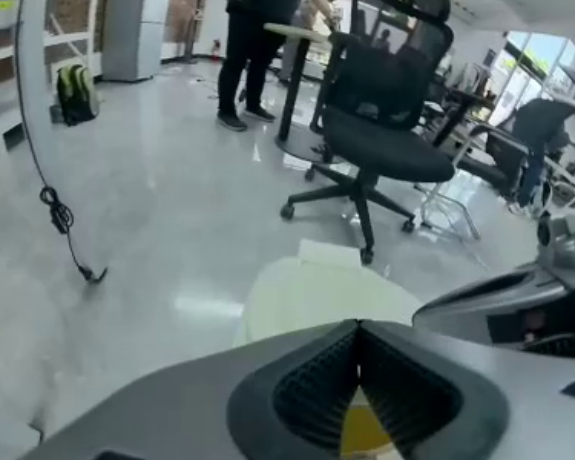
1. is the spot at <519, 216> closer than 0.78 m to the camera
No.
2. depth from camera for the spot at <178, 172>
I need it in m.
1.151 m.
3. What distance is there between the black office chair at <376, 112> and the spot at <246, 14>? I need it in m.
1.142 m.
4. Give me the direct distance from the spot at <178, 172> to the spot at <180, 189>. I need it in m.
0.151 m.
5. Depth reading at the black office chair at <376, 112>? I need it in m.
0.918 m.
